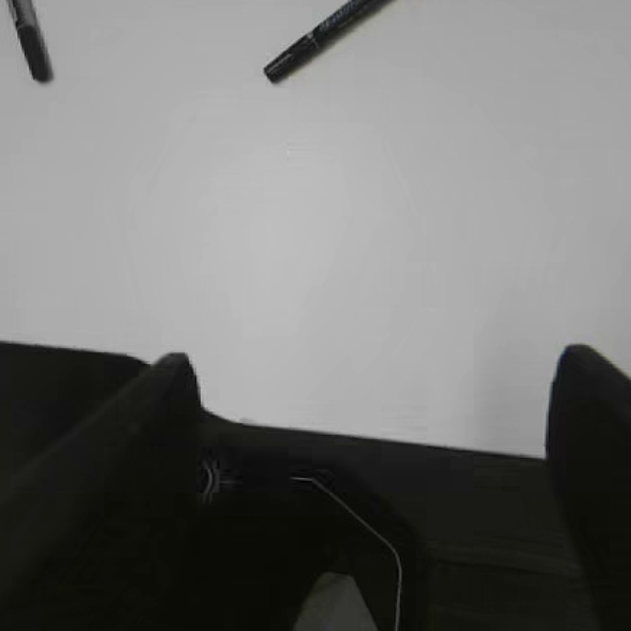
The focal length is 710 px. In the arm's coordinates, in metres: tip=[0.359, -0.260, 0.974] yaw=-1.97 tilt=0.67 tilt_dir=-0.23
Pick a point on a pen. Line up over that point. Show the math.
Pen: pixel (374, 3)
Spot straight below the gripper: (428, 417)
Gap right in the image ≈ -0.020 m
Gap up in the image ≈ 0.197 m
Image right, in the arm's axes = (cos(yaw), sin(yaw)) = (cos(-1.97), sin(-1.97)) = (-0.389, -0.921)
Image up, in the arm's axes = (-sin(yaw), cos(yaw)) = (0.921, -0.389)
Move = gap right · image right + gap up · image up = -0.020 · (-0.389, -0.921) + 0.197 · (0.921, -0.389) = (0.189, -0.058) m
Target = tip + move = (0.359, -0.260) + (0.189, -0.058) = (0.548, -0.318) m
Length of the move = √(0.189² + (-0.058)²) = 0.198 m
Lined up before the move (within 0.02 m)? 0.198 ≥ 0.02, so no
